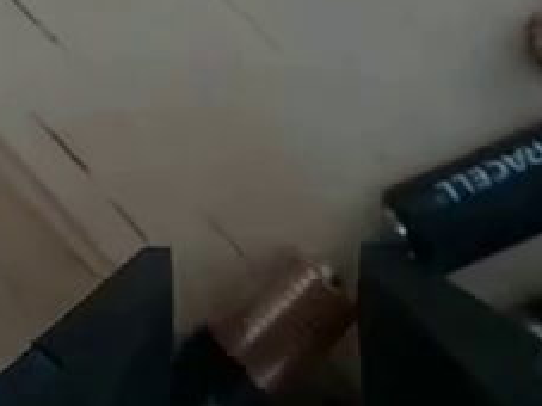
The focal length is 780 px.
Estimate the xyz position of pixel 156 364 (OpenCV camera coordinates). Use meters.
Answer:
(-0.012, 0.017, 0.084)

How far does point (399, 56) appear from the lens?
0.117 m

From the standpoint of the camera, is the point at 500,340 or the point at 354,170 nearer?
the point at 500,340

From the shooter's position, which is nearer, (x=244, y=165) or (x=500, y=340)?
(x=500, y=340)

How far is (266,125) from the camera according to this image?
0.380 feet

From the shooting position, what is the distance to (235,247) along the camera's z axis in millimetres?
116

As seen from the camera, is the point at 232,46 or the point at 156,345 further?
the point at 232,46

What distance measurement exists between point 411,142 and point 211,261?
3.4 cm

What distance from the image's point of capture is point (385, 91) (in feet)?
0.384

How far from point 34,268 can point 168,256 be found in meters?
0.026

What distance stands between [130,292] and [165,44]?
1.71 inches

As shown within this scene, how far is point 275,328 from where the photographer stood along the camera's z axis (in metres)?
0.110

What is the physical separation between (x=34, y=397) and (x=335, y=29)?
2.88 inches

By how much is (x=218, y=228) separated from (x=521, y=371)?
2.13 inches

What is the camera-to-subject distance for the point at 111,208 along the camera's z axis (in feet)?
0.376

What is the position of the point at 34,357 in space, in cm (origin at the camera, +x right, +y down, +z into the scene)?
(-2.2, 1.4, 7.1)

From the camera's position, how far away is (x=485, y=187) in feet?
0.360

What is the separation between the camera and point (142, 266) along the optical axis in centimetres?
9.5

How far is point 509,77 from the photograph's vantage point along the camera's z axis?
4.66 inches

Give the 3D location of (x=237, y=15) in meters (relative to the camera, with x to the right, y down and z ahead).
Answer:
(-0.005, -0.028, 0.115)
